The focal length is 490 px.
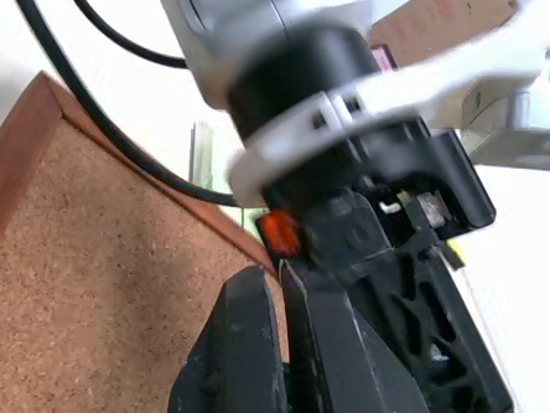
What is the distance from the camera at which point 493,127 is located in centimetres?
13.8

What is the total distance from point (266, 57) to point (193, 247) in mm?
122

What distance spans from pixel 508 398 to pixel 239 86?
108 mm

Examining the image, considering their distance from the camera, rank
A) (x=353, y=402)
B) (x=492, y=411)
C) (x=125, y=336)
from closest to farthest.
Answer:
(x=353, y=402), (x=492, y=411), (x=125, y=336)

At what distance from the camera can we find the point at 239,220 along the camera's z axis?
28.7 centimetres

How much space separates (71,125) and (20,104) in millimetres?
23

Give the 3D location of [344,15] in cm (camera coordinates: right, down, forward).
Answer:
(1.9, -5.2, 13.7)

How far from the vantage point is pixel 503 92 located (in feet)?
0.436

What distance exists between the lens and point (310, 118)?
120 millimetres

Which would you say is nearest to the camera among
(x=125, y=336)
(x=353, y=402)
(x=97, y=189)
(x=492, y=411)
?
(x=353, y=402)

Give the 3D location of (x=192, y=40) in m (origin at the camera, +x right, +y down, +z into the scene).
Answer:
(-0.023, -0.046, 0.134)

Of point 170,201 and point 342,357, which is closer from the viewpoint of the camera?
point 342,357

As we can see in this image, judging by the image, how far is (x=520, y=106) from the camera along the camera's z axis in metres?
0.133

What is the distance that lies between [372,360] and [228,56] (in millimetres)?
93

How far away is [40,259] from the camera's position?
15.6cm

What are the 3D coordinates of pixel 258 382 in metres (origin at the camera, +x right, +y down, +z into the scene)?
(-0.002, 0.023, 0.063)

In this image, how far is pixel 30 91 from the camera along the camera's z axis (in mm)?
191

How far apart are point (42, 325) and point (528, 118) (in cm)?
15.0

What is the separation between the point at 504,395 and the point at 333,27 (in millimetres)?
105

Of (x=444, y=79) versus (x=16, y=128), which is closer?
(x=444, y=79)

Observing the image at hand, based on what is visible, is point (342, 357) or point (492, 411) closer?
point (342, 357)

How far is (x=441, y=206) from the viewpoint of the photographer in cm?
12.8

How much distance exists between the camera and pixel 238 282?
8.7cm
